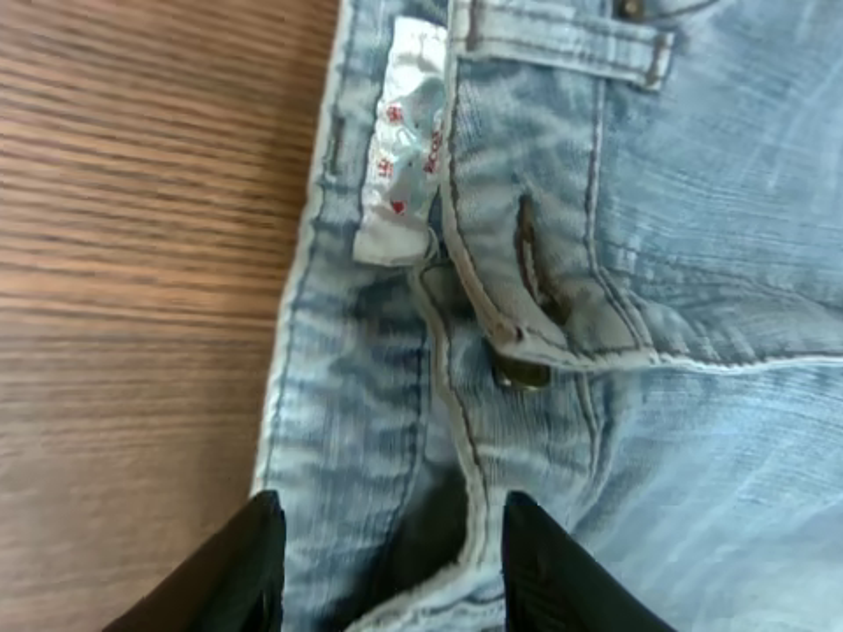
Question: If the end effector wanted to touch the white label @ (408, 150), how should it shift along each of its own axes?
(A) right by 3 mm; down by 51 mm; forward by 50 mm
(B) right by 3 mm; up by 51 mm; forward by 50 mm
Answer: (B)

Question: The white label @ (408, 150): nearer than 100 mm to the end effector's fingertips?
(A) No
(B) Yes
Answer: (B)

